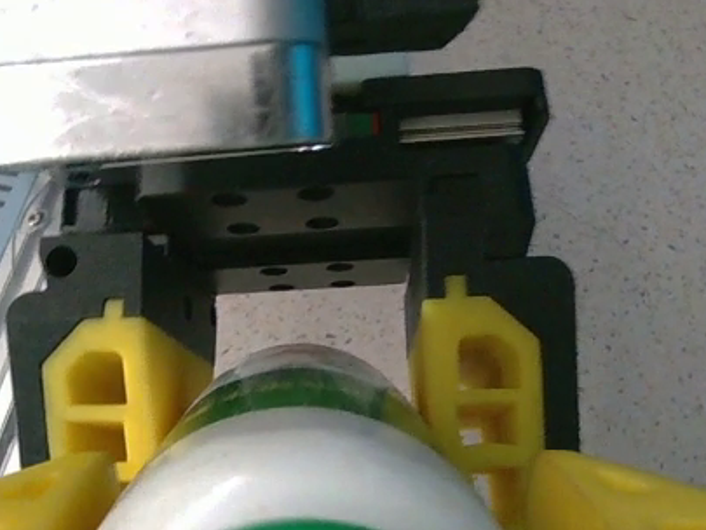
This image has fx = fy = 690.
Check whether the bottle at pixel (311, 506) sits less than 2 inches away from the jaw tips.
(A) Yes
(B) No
(A)
